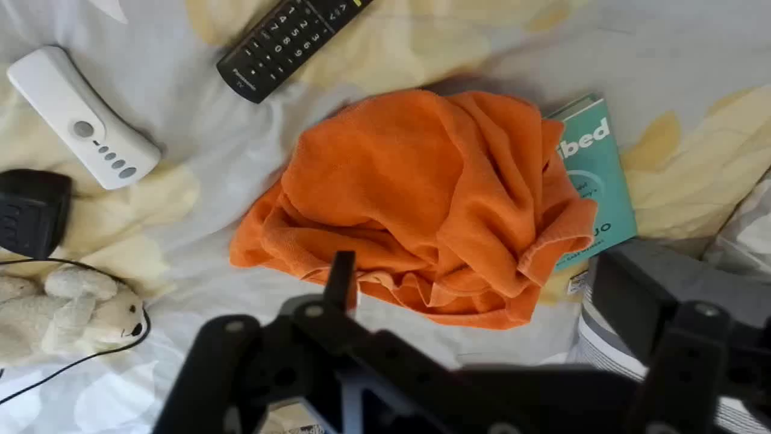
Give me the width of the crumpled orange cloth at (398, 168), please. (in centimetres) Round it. 31 cm
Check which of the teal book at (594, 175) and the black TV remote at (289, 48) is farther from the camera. the teal book
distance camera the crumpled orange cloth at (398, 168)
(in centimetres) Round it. 42 cm
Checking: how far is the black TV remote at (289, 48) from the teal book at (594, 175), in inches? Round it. 15 in
